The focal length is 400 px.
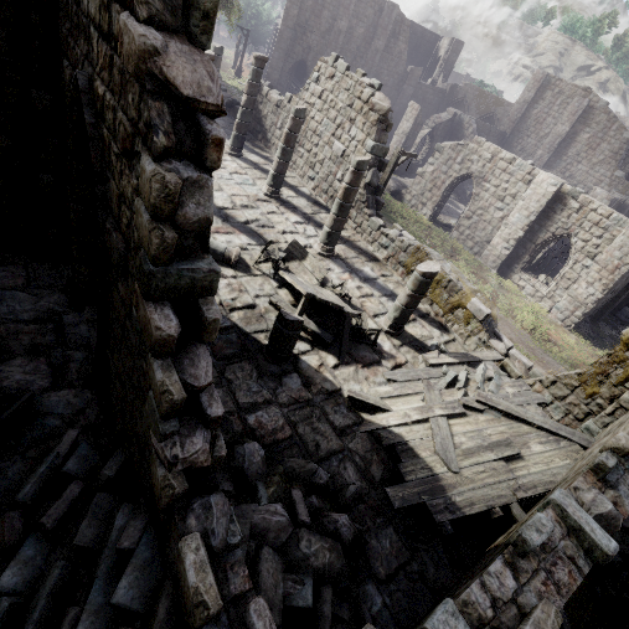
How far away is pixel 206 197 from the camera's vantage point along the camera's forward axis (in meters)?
3.84

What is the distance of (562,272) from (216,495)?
21.9 metres

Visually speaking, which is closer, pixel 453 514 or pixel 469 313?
pixel 453 514

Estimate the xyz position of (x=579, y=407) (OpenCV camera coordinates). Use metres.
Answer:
(6.54, 2.27, 9.67)

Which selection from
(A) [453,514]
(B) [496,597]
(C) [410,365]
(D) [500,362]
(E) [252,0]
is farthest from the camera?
(E) [252,0]

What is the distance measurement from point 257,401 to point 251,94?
12806mm

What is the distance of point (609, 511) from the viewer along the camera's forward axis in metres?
5.48

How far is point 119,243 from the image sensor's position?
440 cm

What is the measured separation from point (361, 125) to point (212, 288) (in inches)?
486

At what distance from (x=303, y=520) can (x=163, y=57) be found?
5.55m

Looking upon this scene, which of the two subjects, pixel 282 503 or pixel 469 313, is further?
pixel 469 313

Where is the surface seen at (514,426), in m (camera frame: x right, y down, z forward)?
(4.32, 2.40, 8.56)

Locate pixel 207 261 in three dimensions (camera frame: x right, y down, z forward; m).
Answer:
(-1.11, -0.57, 4.18)

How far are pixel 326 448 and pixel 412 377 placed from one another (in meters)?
3.15

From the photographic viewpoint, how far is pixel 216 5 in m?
3.49

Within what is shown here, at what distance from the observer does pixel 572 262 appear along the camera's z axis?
65.7ft

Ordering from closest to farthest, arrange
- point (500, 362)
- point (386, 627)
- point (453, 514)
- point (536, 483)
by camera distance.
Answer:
point (386, 627), point (453, 514), point (536, 483), point (500, 362)

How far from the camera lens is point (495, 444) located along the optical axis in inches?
311

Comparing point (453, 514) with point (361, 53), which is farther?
point (361, 53)

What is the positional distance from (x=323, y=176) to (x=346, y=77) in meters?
3.73

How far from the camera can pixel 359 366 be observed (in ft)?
31.0

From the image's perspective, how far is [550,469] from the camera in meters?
7.64

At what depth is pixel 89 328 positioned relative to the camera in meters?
7.30
